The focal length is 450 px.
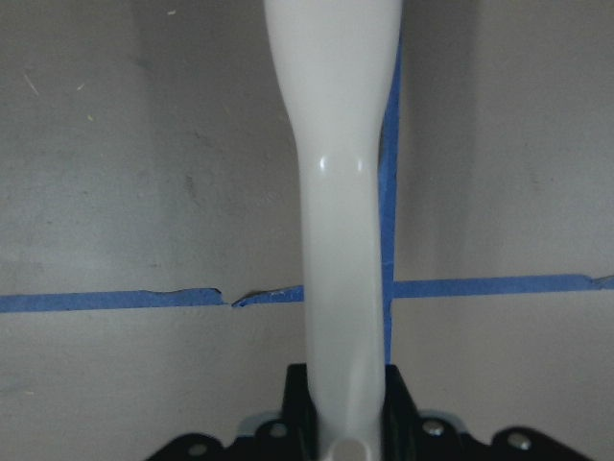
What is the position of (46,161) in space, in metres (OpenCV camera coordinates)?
(-0.121, -0.032, 0.205)

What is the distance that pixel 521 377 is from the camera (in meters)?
0.254

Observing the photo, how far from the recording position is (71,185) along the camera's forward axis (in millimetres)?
210

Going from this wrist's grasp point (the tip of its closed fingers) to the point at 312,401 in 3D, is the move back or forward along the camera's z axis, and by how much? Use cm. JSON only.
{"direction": "back", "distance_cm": 2.9}

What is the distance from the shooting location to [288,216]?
217 millimetres

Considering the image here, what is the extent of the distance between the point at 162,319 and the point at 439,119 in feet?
0.561

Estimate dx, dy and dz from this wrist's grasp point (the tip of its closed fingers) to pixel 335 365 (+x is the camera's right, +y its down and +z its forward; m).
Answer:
(-0.004, -0.019, -0.032)

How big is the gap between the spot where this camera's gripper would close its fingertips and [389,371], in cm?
2.1

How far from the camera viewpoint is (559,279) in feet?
0.762

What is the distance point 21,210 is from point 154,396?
4.78 inches

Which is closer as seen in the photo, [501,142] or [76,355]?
[501,142]

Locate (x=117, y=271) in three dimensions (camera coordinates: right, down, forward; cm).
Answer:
(-9.6, 2.0, 22.5)

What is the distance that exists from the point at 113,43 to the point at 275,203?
0.098m

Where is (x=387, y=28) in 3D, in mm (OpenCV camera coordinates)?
(23, -58, 127)

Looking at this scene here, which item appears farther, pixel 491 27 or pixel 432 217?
pixel 432 217

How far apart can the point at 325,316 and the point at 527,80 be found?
148mm

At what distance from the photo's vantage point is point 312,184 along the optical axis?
0.129 m

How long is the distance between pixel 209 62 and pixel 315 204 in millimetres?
101

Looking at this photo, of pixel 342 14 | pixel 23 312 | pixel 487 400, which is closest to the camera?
pixel 342 14

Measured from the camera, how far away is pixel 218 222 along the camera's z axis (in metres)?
0.217

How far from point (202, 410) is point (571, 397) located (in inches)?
8.45

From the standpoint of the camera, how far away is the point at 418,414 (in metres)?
0.122

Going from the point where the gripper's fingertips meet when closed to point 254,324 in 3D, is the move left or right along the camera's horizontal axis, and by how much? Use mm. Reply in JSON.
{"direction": "left", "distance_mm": 41}

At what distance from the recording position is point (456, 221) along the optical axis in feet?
0.721

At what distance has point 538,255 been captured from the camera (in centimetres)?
22.7

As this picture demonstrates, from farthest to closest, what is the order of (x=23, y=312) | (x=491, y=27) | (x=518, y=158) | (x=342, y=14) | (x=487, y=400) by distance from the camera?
(x=487, y=400), (x=23, y=312), (x=518, y=158), (x=491, y=27), (x=342, y=14)

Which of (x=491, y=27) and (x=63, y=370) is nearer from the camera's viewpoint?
(x=491, y=27)
